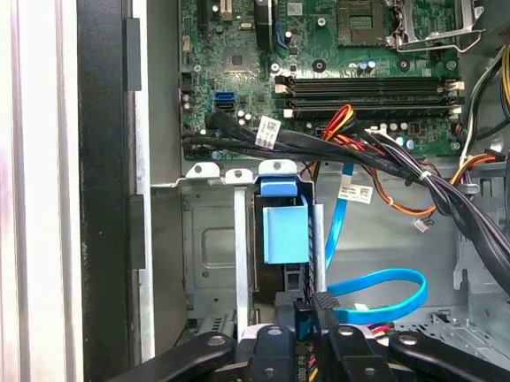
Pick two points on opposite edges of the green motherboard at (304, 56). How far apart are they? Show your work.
Physical size: about 24.3 cm
Edges: (181, 56), (457, 56)
Size in pixels = 457 - 181 = 276 px
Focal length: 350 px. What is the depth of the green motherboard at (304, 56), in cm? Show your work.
Depth = focal length * physical size / size in pixels = 350 * 24.3 / 276 = 30.8 cm
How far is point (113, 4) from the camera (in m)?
0.14
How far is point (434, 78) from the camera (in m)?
0.30
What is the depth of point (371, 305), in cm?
32.1
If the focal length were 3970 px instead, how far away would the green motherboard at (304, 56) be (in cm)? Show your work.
Depth = focal length * physical size / size in pixels = 3970 * 24.3 / 276 = 349.5 cm
